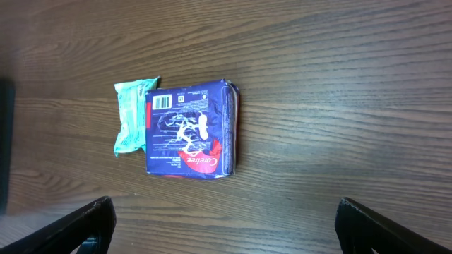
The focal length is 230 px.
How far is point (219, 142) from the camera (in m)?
0.275
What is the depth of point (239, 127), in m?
0.329
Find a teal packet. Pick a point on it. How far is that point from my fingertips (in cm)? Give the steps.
Where the fingertips would meet: pixel (223, 210), depth ≈ 9.5 cm
Teal packet: pixel (131, 140), depth ≈ 36.7 cm
Forward = object depth − fingertip depth = 36.7 − 9.5 = 27.2 cm
Right of the fingertips ≈ -14.9 cm
Down from the fingertips ≈ -1.2 cm
Distance = √(forward² + right² + down²) = √(27.2² + (-14.9)² + (-1.2)²) = 31.0 cm
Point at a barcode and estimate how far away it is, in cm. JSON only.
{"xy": [162, 101], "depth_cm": 31.1}
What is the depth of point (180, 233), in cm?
35.3
